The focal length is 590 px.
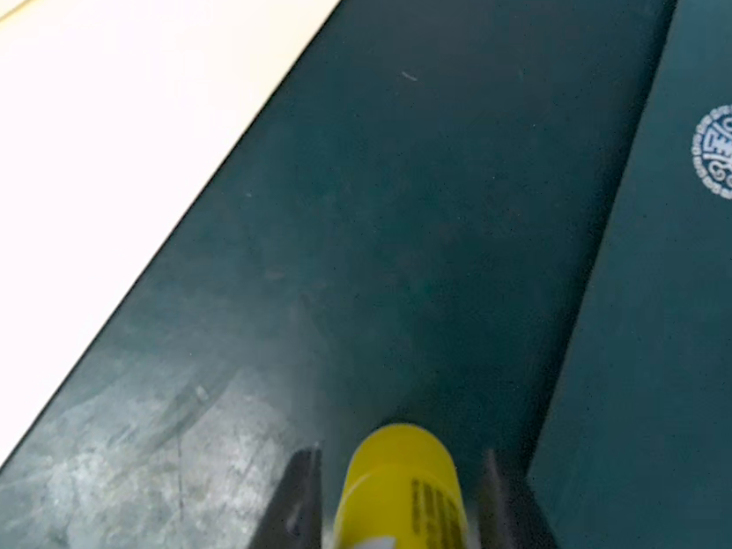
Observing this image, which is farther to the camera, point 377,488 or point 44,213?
point 44,213

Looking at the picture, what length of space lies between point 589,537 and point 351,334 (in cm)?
6.6

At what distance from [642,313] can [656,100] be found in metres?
0.045

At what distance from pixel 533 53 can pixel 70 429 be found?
13.1 cm

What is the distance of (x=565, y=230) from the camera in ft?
0.441

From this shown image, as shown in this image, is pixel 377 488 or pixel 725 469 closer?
pixel 377 488

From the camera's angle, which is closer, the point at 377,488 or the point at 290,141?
the point at 377,488

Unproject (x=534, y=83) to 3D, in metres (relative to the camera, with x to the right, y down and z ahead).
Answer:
(0.040, -0.042, 0.131)

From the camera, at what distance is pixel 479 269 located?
136 millimetres

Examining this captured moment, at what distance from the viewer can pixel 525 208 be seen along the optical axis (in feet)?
0.441

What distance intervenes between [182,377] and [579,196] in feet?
0.320

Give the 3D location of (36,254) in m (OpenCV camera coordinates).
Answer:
(-0.074, -0.005, 0.137)

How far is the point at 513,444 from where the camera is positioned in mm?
139

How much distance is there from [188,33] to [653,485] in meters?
0.141

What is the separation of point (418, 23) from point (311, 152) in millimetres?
38

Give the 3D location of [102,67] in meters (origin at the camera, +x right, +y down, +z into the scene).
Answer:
(-0.061, -0.045, 0.132)

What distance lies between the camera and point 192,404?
0.141 m

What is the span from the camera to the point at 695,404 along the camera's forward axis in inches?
5.38

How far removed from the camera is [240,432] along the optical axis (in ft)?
0.463

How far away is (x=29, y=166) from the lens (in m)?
0.135

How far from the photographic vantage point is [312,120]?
0.439ft
